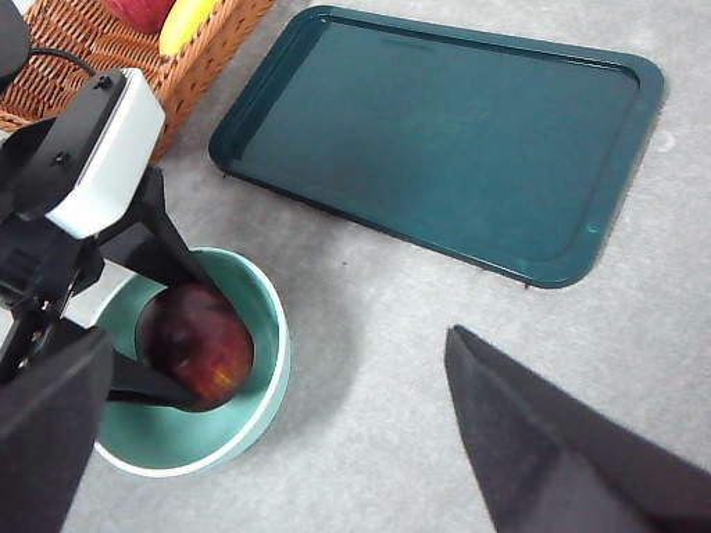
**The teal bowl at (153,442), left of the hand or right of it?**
left

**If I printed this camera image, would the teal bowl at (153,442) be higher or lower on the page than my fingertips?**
lower

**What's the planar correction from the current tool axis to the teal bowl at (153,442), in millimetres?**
left: 63 mm, then down: 157 mm

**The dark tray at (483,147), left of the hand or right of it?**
right

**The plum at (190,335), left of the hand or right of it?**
left

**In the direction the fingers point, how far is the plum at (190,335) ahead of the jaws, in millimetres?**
145 mm

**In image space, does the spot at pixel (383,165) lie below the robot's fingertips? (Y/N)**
N

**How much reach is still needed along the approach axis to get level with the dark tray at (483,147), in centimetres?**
27.0 cm

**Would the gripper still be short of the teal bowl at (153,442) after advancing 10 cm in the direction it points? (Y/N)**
Y

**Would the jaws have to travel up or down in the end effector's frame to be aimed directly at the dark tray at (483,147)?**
down

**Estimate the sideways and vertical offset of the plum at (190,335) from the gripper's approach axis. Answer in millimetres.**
left: 41 mm, then down: 93 mm

